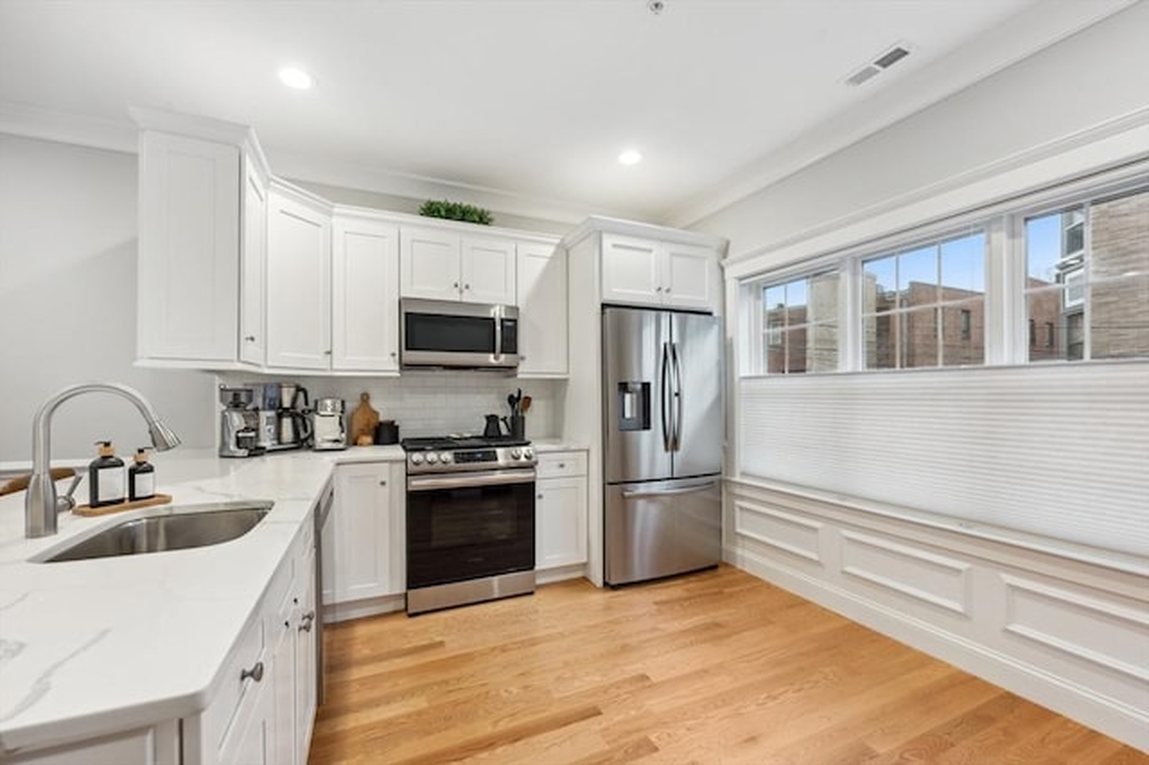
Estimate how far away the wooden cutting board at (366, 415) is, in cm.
341.4
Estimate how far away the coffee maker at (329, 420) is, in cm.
310.7
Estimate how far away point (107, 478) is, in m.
1.540
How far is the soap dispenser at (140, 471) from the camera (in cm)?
160.8
